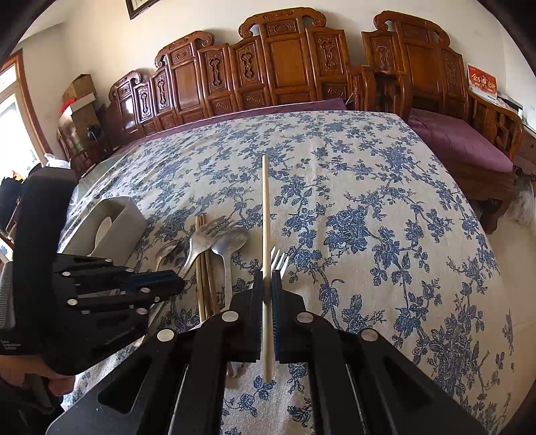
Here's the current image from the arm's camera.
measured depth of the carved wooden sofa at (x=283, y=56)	890mm.
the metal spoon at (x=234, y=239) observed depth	223mm.
